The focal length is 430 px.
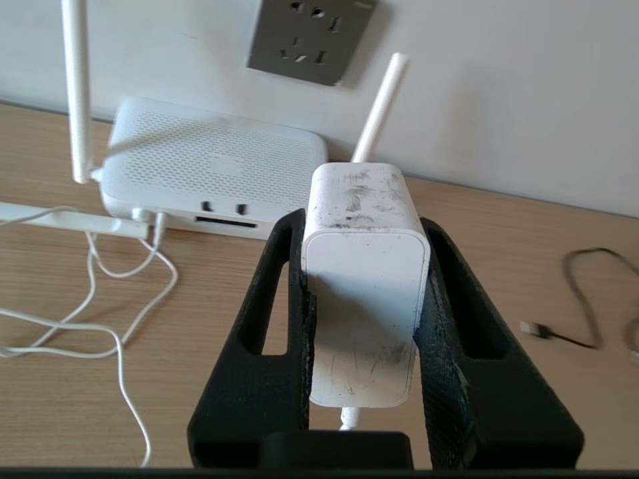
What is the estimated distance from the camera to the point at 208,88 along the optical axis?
40.4cm

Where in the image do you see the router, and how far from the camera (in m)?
[207,159], 0.396 m

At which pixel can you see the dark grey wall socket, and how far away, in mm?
(310,40), 346 mm

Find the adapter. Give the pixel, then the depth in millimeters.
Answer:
(363, 266), 99 millimeters

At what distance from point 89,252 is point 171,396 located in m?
0.137

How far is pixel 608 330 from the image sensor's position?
0.518 metres

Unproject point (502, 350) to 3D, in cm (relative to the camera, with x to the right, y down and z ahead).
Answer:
(3.5, 2.1, 8.1)

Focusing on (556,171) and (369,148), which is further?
(556,171)

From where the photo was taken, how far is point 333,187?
0.380ft

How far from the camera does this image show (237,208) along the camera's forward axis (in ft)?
1.246

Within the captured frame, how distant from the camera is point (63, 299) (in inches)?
13.06

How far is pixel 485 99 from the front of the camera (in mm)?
440

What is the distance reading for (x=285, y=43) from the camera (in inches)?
13.68

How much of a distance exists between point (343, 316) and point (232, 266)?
11.52 inches

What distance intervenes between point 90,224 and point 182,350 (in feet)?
0.421

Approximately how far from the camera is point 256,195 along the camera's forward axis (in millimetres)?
392

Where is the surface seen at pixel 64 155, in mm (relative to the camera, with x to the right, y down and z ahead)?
(-231, -76, 389)

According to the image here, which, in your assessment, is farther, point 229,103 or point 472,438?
point 229,103

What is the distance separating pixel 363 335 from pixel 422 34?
34.0 centimetres

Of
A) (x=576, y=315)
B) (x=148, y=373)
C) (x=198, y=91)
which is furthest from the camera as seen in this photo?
(x=576, y=315)
